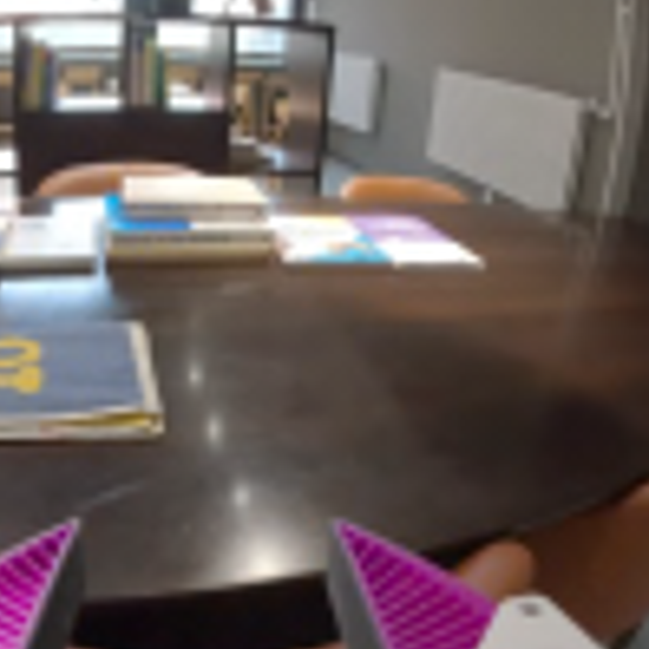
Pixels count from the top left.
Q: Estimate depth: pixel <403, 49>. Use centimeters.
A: 436.2
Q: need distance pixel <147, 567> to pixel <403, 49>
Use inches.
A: 187.2
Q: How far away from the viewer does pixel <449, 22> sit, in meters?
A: 3.732
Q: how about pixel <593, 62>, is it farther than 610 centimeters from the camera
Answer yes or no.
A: No.
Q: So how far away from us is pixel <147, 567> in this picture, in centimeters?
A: 35.7
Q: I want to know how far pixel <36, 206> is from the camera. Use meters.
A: 1.012
